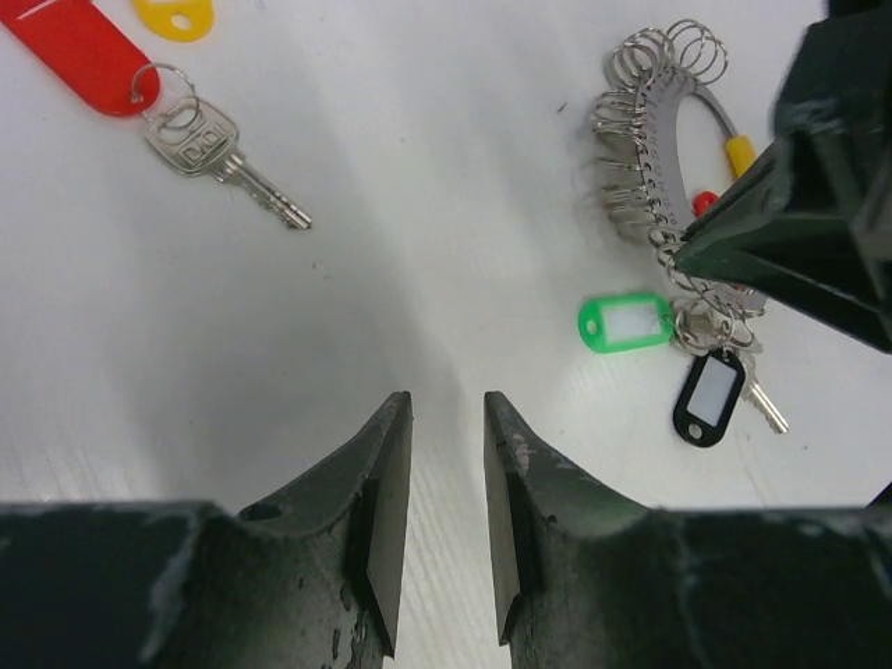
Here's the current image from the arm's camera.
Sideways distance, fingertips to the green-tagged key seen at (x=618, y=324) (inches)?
Right: 2.7 inches.

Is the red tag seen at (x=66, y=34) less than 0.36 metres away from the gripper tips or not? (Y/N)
Y.

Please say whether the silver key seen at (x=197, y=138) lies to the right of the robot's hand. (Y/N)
N.

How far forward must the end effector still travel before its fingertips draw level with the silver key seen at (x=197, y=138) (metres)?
About 0.068 metres.

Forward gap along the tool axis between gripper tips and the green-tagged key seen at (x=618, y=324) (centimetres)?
About 6.1 centimetres.

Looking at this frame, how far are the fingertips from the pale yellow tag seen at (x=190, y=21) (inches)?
About 5.6 inches.

